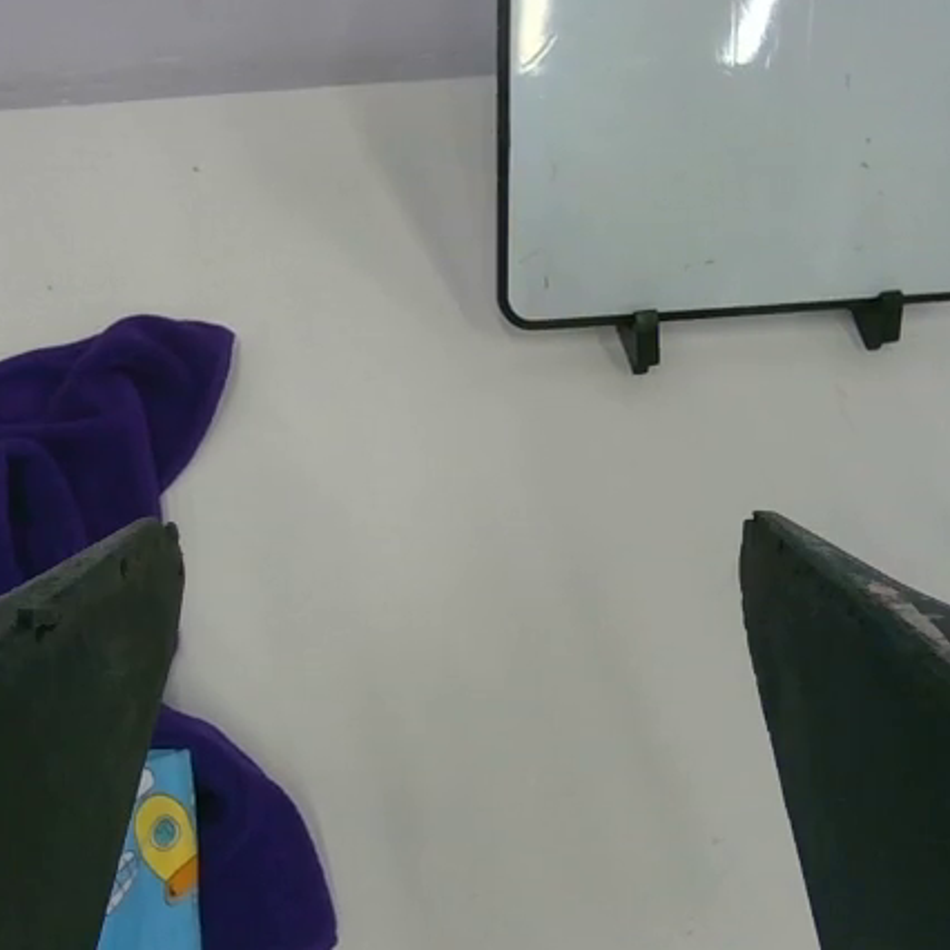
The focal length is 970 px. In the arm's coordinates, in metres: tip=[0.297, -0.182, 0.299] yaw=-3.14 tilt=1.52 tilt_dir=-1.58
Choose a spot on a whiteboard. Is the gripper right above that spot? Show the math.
Whiteboard: at (772, 114)
Going straight down, the gripper lands at: (364, 890)
Offset right in the picture: about 0.187 m
Offset up in the picture: about 0.353 m
Picture right, in the arm's axes = (cos(yaw), sin(yaw)) = (cos(-3.14), sin(-3.14)) = (-1.000, -0.002)
Picture up, in the arm's axes = (-sin(yaw), cos(yaw)) = (0.002, -1.000)
Move = offset right * picture right + offset up * picture up = 0.187 * (-1.000, -0.002) + 0.353 * (0.002, -1.000) = (-0.186, -0.353) m
New position = tip + move = (0.297, -0.182) + (-0.186, -0.353) = (0.111, -0.535) m
Length of the move = sqrt((-0.186)^2 + (-0.353)^2) = 0.399 m
Lined up (within 0.02 m)? 0.399 >= 0.02, so no
